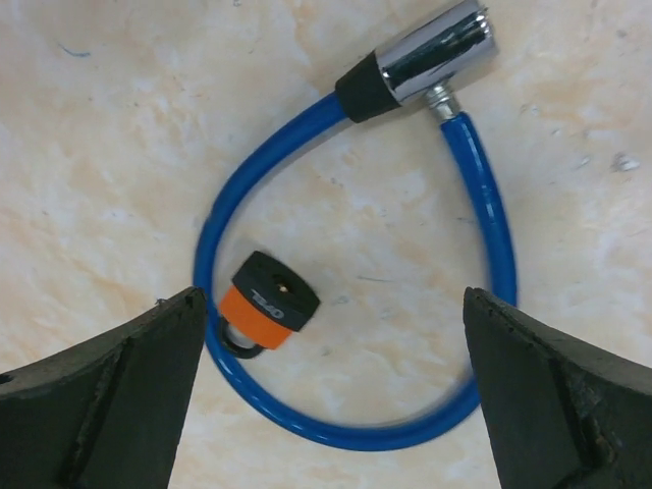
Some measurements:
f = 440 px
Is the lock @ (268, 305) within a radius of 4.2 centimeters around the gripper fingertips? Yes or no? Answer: No.
